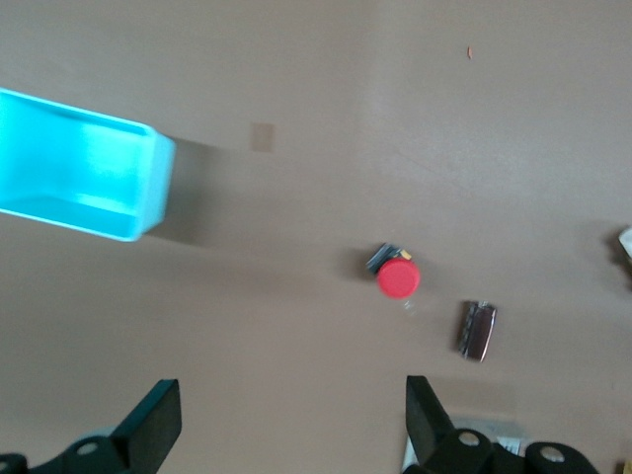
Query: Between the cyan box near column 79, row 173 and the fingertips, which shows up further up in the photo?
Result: the cyan box near column 79, row 173
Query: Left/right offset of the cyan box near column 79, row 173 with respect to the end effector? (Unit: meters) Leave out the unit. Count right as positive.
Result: -0.25
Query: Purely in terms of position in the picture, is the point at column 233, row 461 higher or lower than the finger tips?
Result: lower
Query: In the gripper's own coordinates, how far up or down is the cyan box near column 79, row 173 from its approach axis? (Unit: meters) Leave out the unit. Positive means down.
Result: -0.11
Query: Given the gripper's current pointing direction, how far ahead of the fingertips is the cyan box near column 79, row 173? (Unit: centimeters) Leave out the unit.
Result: 26
